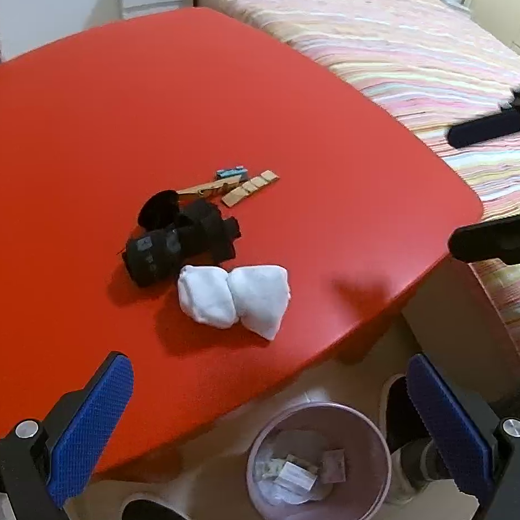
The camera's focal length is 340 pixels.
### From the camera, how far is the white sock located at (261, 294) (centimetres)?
20.0 cm.

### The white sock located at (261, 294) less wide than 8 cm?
Yes.

